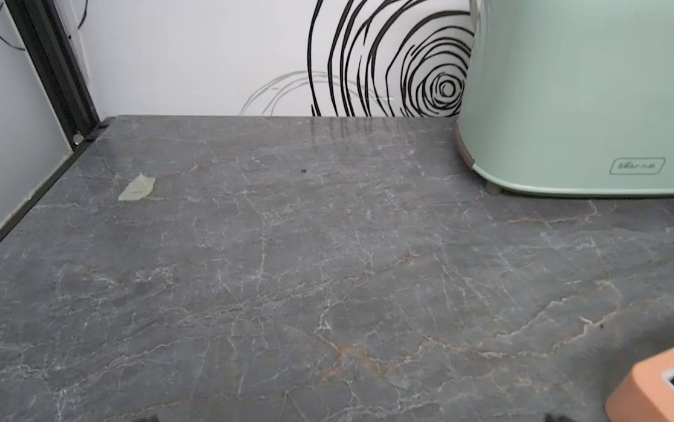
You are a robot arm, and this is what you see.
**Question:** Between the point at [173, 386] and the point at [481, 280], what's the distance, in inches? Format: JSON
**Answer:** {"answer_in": 7.9}

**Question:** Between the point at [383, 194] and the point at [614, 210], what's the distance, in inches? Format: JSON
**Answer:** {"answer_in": 7.5}

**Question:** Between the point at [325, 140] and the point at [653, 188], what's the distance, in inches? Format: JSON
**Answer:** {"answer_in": 11.3}

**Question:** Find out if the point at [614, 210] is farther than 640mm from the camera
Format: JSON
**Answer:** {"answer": false}

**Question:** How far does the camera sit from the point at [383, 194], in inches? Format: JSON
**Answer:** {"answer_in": 13.8}

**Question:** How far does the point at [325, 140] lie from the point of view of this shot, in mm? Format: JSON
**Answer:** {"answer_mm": 418}

